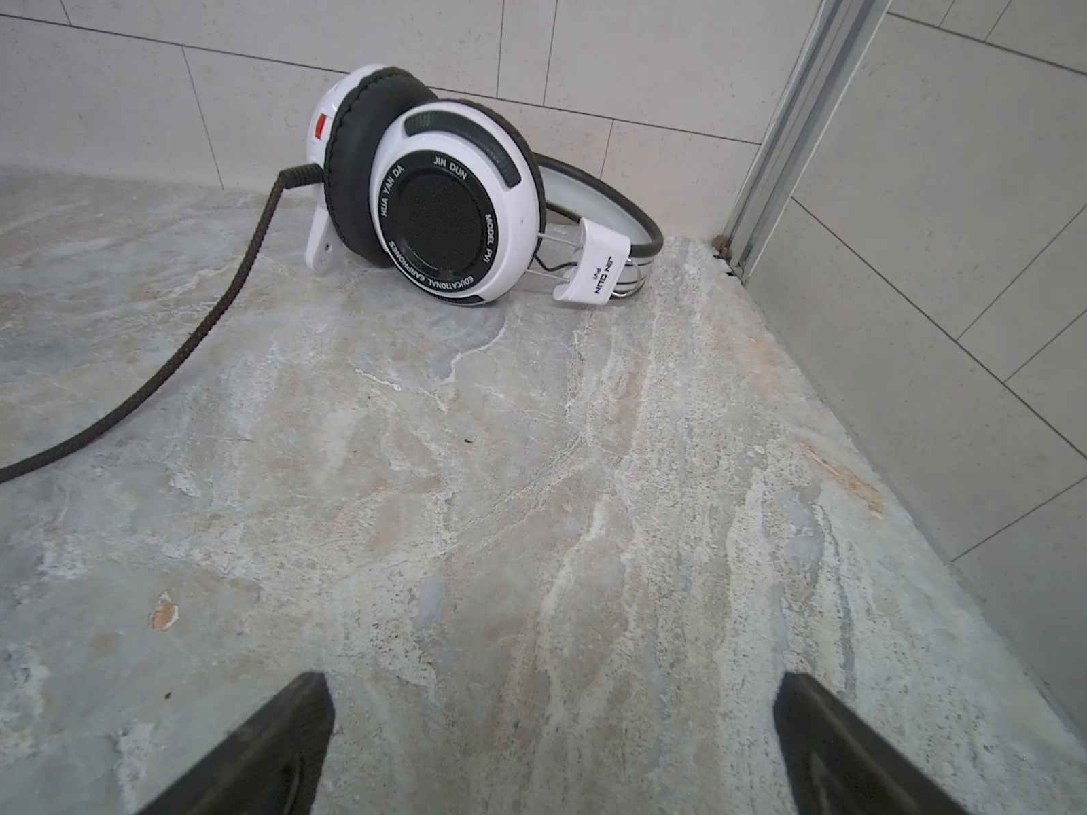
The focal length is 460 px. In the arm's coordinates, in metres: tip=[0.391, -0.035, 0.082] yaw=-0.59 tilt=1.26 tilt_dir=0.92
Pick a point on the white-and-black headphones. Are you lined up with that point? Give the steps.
White-and-black headphones: pixel (457, 204)
Going straight down, the gripper lands at: (507, 781)
Gap right in the picture ≈ -0.045 m
Gap up in the picture ≈ 0.220 m
Picture right, in the arm's axes = (cos(yaw), sin(yaw)) = (cos(-0.59), sin(-0.59)) = (0.831, -0.556)
Picture up, in the arm's axes = (-sin(yaw), cos(yaw)) = (0.556, 0.831)
Move = gap right × picture right + gap up × picture up = -0.045 × (0.831, -0.556) + 0.220 × (0.556, 0.831) = (0.085, 0.208) m
New position = tip + move = (0.391, -0.035) + (0.085, 0.208) = (0.476, 0.173) m
Length of the move = √(0.085² + 0.208²) = 0.225 m
Lined up (within 0.02 m)? 0.225 ≥ 0.02, so no
